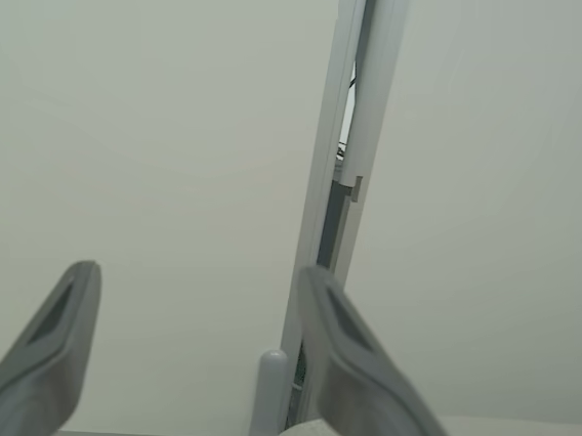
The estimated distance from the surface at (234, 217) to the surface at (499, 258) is 37.2 centimeters.
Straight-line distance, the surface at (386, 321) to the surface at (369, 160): 23.6 centimeters.
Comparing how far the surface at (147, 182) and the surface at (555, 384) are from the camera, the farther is the surface at (555, 384).
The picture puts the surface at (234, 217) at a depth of 64.7 centimeters.
